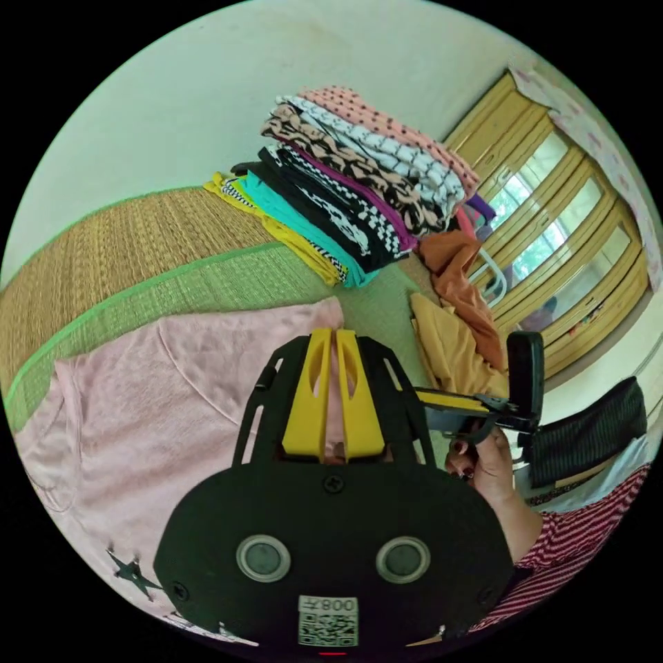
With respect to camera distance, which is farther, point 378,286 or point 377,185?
point 378,286

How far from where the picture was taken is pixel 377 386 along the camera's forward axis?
0.274 ft

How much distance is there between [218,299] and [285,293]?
92 millimetres

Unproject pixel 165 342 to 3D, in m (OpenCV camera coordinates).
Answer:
(-0.162, 0.004, 0.143)

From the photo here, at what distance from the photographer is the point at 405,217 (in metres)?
0.223

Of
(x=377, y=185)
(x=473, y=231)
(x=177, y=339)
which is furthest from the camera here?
(x=473, y=231)

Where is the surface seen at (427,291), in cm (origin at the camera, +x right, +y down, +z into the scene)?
(27.7, -13.9, 53.9)

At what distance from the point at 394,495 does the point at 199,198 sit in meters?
0.482

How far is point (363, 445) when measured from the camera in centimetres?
6.2

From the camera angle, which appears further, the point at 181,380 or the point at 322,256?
the point at 322,256

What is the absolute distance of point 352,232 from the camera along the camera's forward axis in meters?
0.263

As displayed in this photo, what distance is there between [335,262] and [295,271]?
0.217 feet

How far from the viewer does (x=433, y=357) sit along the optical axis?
0.346 m

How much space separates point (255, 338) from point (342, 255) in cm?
18.0

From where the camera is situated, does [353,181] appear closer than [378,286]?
Yes

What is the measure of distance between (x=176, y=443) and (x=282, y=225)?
34.8cm

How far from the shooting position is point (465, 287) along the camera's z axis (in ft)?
1.934

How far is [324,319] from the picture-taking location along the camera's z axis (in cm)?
27.1

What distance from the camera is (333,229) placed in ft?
0.888

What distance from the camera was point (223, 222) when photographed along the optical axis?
268mm

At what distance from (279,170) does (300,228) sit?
119 millimetres

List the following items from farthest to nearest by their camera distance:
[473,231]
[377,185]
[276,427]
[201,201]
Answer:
[473,231] → [201,201] → [377,185] → [276,427]

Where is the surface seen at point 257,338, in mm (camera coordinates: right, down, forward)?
(-87, 1, 207)
